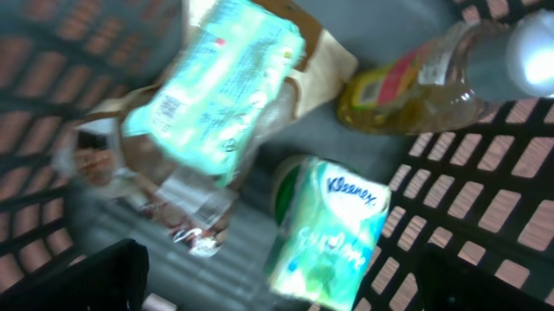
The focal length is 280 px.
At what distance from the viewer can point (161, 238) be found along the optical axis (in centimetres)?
25.1

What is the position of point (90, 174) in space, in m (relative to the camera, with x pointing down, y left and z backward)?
(0.013, 0.133, -0.198)

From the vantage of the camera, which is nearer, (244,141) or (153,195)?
(244,141)

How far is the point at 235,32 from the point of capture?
0.18 m

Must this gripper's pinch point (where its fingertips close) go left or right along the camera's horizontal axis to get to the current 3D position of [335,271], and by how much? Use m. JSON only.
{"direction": "right", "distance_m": 0.032}

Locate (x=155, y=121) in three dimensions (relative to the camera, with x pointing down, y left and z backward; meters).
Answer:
(-0.022, 0.078, -0.178)

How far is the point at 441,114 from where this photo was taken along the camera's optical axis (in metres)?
0.15

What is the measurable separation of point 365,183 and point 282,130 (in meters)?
0.12

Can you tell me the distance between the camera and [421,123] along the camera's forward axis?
0.16 meters

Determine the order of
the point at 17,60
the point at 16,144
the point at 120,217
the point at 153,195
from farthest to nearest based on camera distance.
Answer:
the point at 120,217 → the point at 153,195 → the point at 16,144 → the point at 17,60

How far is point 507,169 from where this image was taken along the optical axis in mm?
167

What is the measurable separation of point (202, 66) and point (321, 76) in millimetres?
98

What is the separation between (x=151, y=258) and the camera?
25.2 centimetres

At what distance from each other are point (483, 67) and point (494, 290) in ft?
0.31

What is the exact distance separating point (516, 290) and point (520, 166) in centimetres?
13.3

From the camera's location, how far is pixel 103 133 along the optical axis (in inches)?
8.05

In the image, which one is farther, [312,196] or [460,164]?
[460,164]

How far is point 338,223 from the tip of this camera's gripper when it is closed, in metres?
0.06

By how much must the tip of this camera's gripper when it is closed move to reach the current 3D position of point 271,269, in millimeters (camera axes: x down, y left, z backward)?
(28, 3, -58)

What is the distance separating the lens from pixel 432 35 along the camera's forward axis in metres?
0.27

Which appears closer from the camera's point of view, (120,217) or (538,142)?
(538,142)

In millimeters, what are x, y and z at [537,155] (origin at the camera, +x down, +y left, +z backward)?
(0, -145, -156)

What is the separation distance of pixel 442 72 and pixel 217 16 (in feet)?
0.46

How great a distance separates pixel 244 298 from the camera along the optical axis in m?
0.27

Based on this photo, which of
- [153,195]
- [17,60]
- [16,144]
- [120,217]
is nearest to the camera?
[17,60]

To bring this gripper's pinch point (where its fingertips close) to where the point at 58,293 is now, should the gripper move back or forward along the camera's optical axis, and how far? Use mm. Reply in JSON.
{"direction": "back", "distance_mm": 34}

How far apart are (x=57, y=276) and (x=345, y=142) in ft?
0.77
